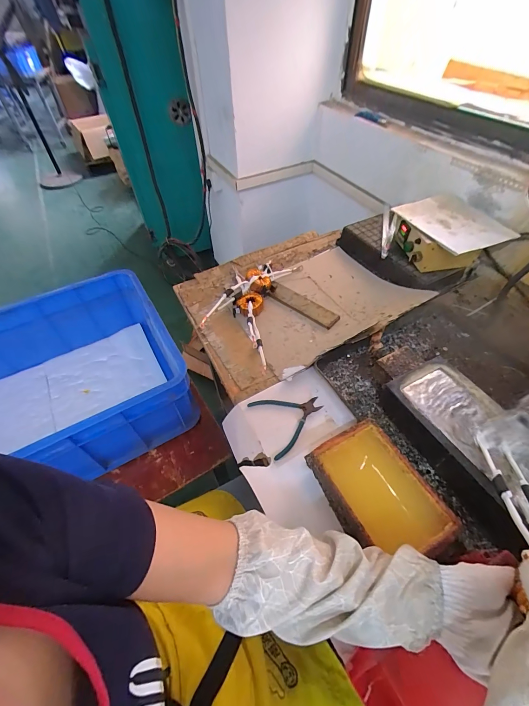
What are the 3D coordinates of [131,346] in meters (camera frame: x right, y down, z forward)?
(-0.386, -0.018, 0.890)

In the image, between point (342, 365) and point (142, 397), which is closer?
point (142, 397)

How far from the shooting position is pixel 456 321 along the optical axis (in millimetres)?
768

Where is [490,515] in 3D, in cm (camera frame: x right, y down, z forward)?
(35.8, 25.7, 48.7)

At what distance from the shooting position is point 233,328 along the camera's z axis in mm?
825

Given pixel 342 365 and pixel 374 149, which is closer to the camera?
pixel 342 365

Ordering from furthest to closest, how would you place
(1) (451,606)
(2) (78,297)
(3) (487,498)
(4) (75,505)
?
1. (2) (78,297)
2. (3) (487,498)
3. (1) (451,606)
4. (4) (75,505)

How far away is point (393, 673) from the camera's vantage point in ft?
1.064

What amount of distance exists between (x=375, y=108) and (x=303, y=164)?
35.0 centimetres

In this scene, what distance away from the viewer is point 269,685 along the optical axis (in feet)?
1.411

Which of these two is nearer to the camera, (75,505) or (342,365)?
(75,505)

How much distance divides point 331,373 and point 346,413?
3.84 inches

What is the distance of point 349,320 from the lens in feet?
2.630

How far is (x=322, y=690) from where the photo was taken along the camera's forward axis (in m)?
0.452

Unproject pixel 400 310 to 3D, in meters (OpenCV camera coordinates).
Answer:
(0.325, -0.101, 0.735)

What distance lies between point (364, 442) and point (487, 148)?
89.7 centimetres

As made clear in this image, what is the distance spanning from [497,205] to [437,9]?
1.925ft

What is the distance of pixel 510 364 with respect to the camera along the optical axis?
695 millimetres

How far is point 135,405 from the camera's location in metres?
0.574

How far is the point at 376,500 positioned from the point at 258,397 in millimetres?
283

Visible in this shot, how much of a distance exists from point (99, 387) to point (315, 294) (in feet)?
2.105

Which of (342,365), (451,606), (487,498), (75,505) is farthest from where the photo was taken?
(342,365)

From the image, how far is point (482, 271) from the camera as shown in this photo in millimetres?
879
